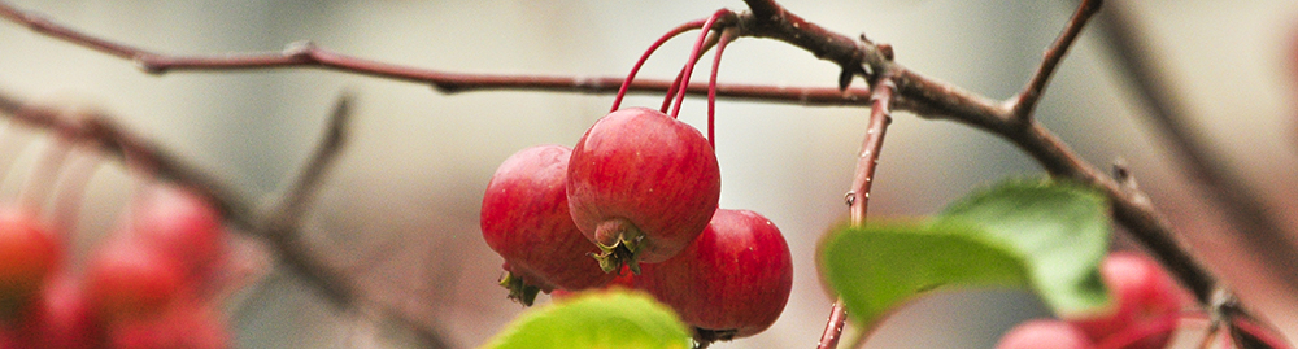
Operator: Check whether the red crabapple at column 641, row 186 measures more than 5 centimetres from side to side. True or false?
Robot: false
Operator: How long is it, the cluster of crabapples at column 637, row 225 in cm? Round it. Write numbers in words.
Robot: five centimetres
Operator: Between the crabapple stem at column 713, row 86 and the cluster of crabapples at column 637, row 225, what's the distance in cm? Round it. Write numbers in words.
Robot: three centimetres
